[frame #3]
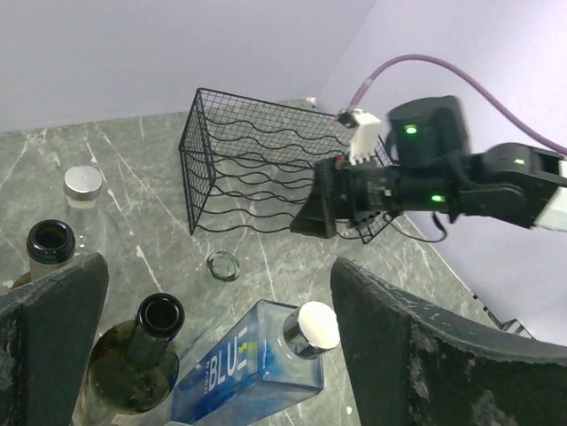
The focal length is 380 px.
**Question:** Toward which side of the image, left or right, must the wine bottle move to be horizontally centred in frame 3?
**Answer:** right

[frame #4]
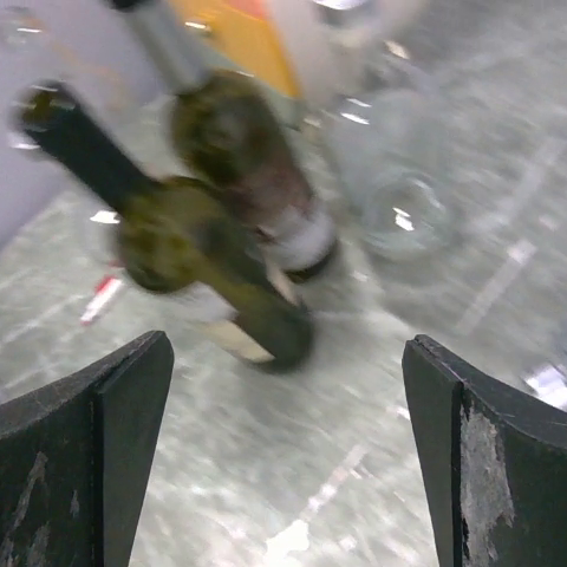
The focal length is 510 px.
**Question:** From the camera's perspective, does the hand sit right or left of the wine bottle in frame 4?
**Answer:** right

